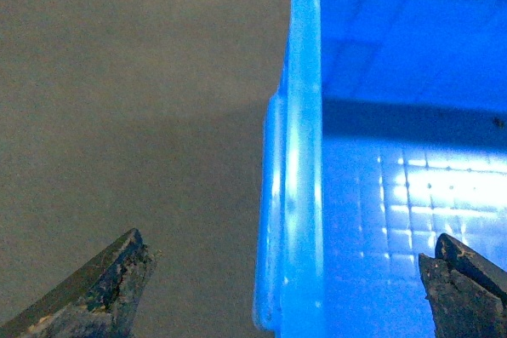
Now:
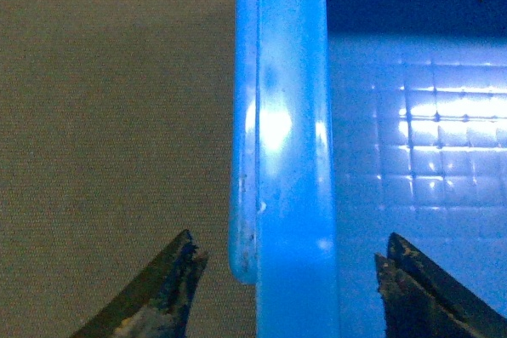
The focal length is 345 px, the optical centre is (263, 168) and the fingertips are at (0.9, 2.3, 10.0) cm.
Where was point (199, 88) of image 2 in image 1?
[217, 171]
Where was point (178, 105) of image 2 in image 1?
[199, 185]
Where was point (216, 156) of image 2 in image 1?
[228, 229]
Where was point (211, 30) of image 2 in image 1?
[229, 125]
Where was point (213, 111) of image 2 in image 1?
[227, 191]
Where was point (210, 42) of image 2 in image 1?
[228, 135]
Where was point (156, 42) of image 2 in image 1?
[185, 133]
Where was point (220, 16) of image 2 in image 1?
[237, 115]
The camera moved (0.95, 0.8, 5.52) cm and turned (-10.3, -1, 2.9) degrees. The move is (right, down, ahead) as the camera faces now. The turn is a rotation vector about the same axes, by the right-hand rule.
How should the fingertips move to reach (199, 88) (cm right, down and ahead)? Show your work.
In image 1: (217, 171)
Lens distortion: small
Corrected for the turn = (217, 171) rotated by (10.3, 1, -2.9) degrees = (221, 111)
Disparity in y = 111 − 88 = 23 px
Pixels from centre = 111 − 168 = -57 px
Depth = (focal length × move down − pixels from centre × move ahead) / disparity = (345 × 0.8 − (-57) × 5.52) / 23 = (276 − (-314.64)) / 23 = 590.64 / 23 = 25.7 cm
Right of the camera = (x − centre x) × depth / focal length = (199 − 263) × 25.7 / 345 = -4.8 cm
Down from the camera = (y − centre y) × depth / focal length = (88 − 168) × 25.7 / 345 = -6.0 cm
From the fingertips = (right, down, depth) − fingertips = (-4.8, -6.0, 25.7) − (0.9, 2.3, 10.0) = (-5.7, -8.3, 15.7) cm
Is that point where the fingertips would close? no
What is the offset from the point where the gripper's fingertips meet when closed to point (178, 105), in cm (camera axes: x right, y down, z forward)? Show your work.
In image 1: (199, 185)
Lens distortion: small
Corrected for the turn = (199, 185) rotated by (10.3, 1, -2.9) degrees = (204, 126)
Disparity in x = 204 − 178 = 26 px
Pixels from centre = 204 − 263 = -59 px
Depth = (focal length × move right − pixels from centre × move ahead) / disparity = (345 × 0.95 − (-59) × 5.52) / 26 = (327.75 − (-325.68)) / 26 = 653.43 / 26 = 25.1 cm
Right of the camera = (x − centre x) × depth / focal length = (178 − 263) × 25.1 / 345 = -6.2 cm
Down from the camera = (y − centre y) × depth / focal length = (105 − 168) × 25.1 / 345 = -4.6 cm
From the fingertips = (right, down, depth) − fingertips = (-6.2, -4.6, 25.1) − (0.9, 2.3, 10.0) = (-7.1, -6.9, 15.1) cm
Is that point where the fingertips would close? no
